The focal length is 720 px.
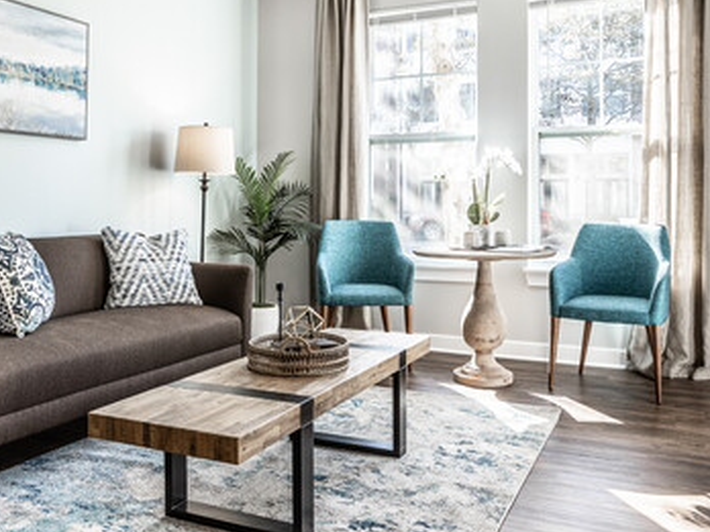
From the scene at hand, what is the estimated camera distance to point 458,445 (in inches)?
116

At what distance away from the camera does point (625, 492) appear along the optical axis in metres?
2.51

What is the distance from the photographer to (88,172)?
12.9 ft

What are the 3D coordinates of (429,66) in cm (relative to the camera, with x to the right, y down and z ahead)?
(51, -139, 491)

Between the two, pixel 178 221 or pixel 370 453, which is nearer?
pixel 370 453

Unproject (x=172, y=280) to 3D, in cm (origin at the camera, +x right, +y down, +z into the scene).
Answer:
(-95, 7, 373)

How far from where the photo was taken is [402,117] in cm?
501

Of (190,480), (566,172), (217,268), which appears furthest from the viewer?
(566,172)

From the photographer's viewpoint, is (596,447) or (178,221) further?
(178,221)

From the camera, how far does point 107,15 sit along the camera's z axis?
157 inches

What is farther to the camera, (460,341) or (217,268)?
(460,341)

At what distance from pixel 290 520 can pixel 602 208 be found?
3079mm

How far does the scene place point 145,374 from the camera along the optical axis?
122 inches

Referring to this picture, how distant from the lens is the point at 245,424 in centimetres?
184

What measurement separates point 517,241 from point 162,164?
7.61 ft

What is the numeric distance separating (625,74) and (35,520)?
3.95 meters

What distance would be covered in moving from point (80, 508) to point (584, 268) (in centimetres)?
296

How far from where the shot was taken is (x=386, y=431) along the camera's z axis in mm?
3118

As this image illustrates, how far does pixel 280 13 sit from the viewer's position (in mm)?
5285

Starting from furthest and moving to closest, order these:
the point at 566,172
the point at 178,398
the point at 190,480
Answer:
the point at 566,172 > the point at 190,480 > the point at 178,398

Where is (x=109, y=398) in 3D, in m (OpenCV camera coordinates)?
(-0.99, 0.53, 2.91)

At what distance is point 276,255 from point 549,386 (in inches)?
92.2

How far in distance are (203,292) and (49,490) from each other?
1.54 m
